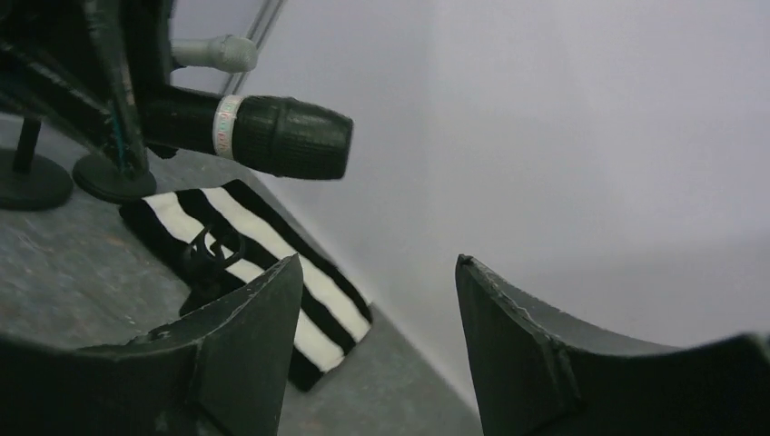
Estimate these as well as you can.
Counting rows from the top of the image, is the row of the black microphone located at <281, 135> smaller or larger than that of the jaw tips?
smaller
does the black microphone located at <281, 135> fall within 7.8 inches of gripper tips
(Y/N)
Y
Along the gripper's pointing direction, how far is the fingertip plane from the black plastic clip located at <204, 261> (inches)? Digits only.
3.9
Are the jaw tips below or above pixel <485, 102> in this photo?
below
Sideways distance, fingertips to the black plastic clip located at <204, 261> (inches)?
left 5.9
